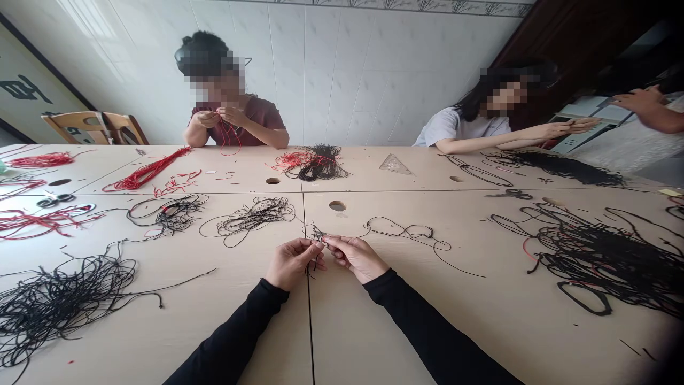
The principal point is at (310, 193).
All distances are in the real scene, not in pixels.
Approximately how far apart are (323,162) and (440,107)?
1.725 meters

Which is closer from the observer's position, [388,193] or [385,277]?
[385,277]

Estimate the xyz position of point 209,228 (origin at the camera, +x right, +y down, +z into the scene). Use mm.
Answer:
(-251, 114, 420)

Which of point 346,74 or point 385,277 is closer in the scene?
point 385,277

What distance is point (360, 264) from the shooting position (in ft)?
0.897

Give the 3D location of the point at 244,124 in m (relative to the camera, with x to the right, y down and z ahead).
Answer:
(-0.277, -0.383, 0.709)

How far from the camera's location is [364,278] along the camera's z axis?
27.6cm

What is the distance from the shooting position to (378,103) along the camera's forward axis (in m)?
1.579

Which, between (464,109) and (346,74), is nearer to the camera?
(464,109)

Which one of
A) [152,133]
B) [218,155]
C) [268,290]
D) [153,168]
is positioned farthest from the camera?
[152,133]

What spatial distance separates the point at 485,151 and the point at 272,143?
115.1cm

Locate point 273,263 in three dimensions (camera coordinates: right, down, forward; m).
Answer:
(-0.063, 0.158, 0.286)

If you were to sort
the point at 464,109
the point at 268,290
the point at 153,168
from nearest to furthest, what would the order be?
the point at 268,290
the point at 153,168
the point at 464,109

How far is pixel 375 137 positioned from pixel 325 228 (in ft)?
5.959

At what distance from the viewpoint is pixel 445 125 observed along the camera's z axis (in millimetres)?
906

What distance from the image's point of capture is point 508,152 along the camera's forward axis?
905 mm

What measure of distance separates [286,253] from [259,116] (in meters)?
0.842

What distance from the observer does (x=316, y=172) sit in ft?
2.166

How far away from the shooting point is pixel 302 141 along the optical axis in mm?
1940

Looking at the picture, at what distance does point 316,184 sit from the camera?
0.595 metres

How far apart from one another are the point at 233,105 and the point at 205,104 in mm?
433

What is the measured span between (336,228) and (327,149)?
2.032ft

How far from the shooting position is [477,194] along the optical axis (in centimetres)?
58.2
